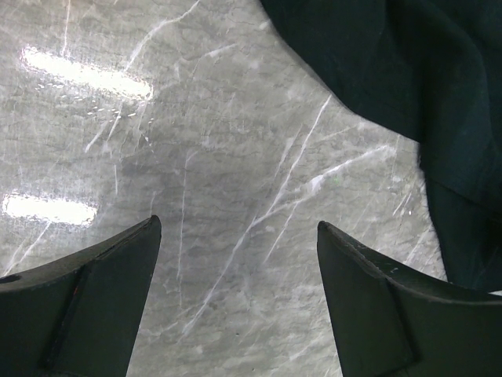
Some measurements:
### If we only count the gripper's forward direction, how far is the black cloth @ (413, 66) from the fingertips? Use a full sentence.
The forward offset of the black cloth @ (413, 66) from the gripper's fingertips along the approach axis is 18.3 cm.

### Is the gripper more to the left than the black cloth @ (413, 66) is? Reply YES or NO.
YES

